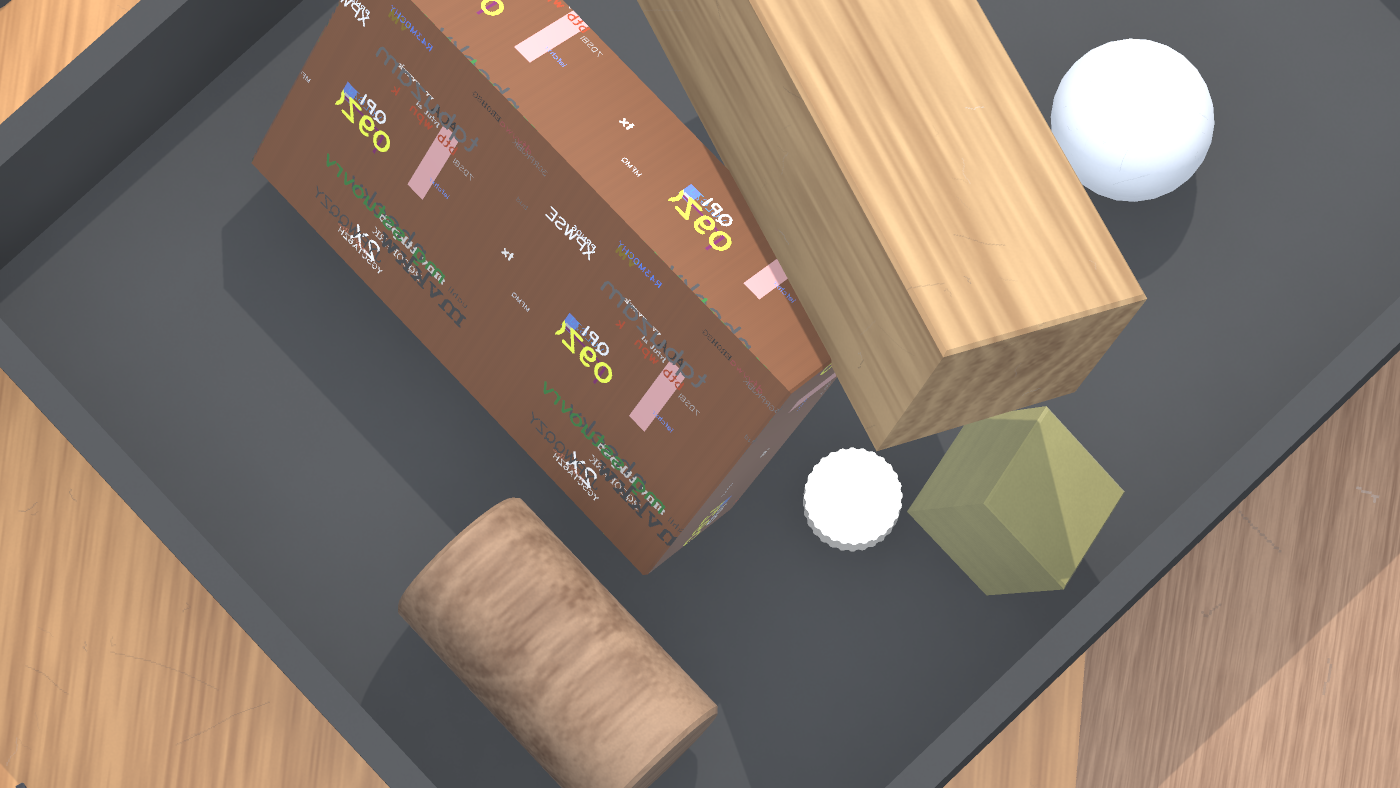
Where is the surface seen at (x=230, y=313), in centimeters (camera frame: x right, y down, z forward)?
(-13.4, -2.3, 107.5)

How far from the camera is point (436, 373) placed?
1.07m

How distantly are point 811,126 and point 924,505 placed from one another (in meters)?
0.13

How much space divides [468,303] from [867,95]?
0.440 ft

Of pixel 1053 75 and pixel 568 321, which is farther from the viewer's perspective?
pixel 1053 75

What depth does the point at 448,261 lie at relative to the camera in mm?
1027

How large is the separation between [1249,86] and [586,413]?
22.2cm

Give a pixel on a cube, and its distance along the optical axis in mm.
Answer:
[1017, 502], 1014 mm

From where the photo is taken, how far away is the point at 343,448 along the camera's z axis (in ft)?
3.50

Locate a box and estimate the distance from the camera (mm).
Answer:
(555, 252), 999 mm

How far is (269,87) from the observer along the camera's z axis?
3.568 ft

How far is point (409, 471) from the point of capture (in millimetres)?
1066

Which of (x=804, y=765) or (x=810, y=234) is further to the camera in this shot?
(x=804, y=765)

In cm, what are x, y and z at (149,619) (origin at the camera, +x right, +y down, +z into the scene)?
(-15.5, 6.4, 106.1)

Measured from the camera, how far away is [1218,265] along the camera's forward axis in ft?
3.54

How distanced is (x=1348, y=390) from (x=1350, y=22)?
5.64 inches

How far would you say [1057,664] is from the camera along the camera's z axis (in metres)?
0.98

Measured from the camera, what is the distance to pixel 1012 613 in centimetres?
105.8
